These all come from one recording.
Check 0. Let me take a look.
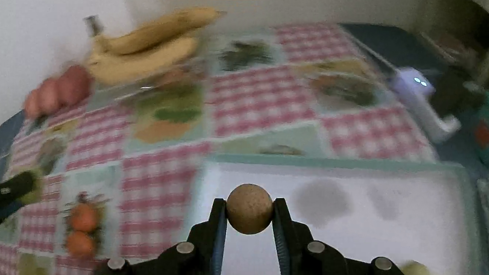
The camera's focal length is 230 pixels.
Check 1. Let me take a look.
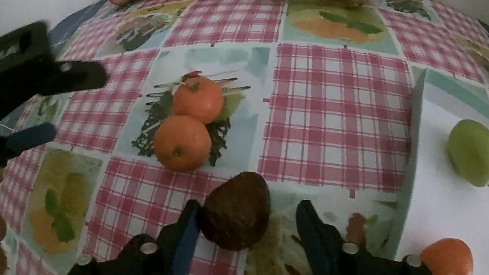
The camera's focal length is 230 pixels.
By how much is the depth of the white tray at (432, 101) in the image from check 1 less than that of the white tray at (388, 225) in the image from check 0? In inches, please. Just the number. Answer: 1.7
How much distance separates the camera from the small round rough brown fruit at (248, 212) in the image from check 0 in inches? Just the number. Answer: 4.3
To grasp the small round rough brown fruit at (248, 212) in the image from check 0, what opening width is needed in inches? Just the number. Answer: 0.9
